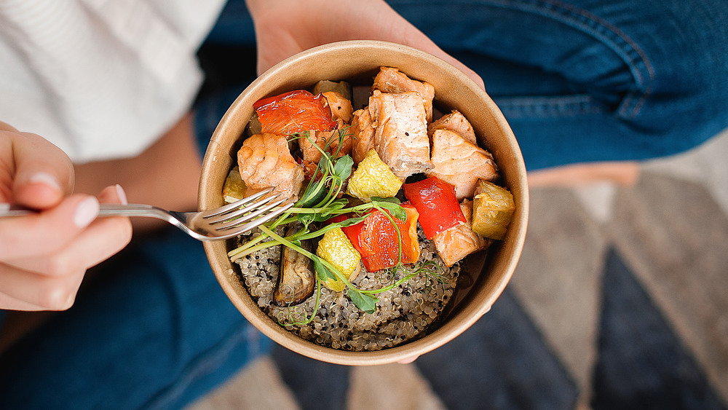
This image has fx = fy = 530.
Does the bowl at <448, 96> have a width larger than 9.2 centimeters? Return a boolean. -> True
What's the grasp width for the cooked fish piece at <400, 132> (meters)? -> 0.026 meters.
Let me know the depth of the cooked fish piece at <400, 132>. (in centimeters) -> 25.1 centimeters.
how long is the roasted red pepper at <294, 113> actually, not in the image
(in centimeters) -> 3.5 centimeters.
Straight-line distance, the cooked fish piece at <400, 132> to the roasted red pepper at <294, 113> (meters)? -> 0.051 meters.
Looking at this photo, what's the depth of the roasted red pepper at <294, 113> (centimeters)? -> 24.6 centimeters.
